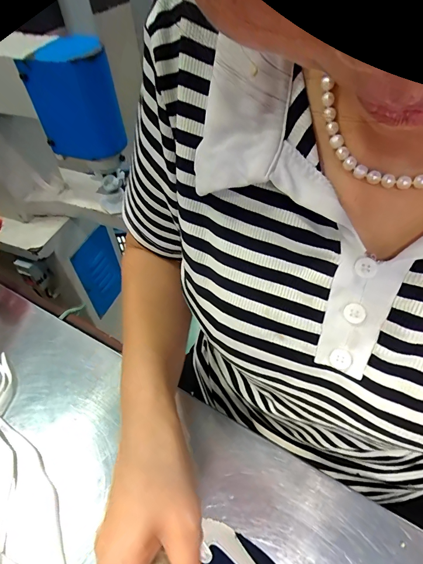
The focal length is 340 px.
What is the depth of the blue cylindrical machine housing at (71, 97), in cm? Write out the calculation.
Edge pixels: (55, 39), (100, 160)
Real size ≈ 19.3 cm
Apparent size = √((100 − 55)² + (160 − 39)²) = 129 px
Distance = focal length × real size / apparent size = 340 × 19.3 / 129 = 50.9 cm
